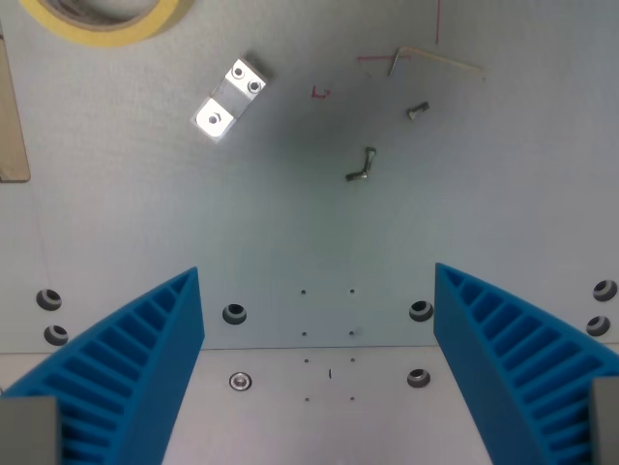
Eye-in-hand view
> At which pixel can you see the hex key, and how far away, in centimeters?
(435,57), 36.9 centimeters
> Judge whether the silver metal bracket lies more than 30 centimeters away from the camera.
Yep.
